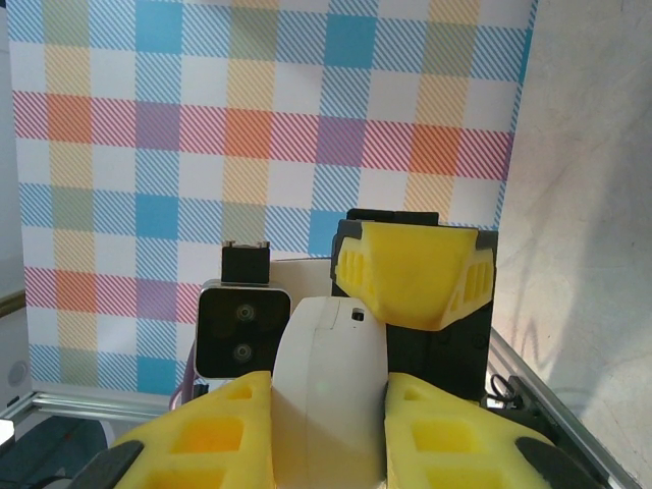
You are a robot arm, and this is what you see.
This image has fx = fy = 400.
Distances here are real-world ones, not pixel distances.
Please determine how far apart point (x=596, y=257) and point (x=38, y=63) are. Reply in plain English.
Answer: The direct distance between point (x=596, y=257) and point (x=38, y=63) works out to 96.9 centimeters.
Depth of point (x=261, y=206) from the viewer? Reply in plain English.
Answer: From where the picture was taken, point (x=261, y=206) is about 77.9 centimeters away.
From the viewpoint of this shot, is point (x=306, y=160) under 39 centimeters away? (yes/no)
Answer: no
